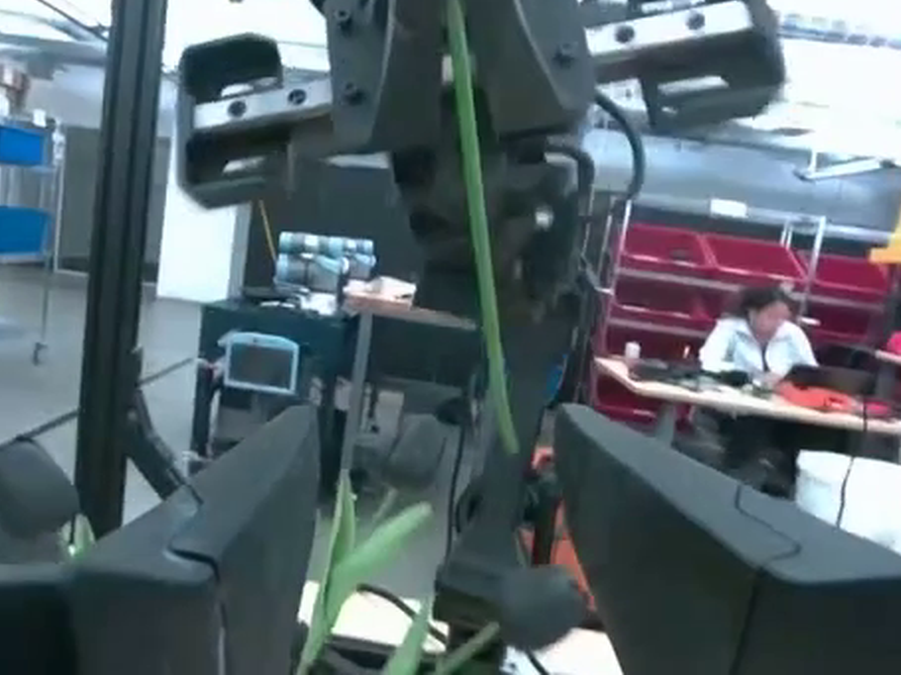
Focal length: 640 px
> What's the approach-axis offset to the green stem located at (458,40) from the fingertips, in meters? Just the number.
0.080
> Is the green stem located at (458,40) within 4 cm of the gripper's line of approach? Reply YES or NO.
NO.
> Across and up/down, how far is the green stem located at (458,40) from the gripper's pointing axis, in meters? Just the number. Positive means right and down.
[0.010, -0.065]
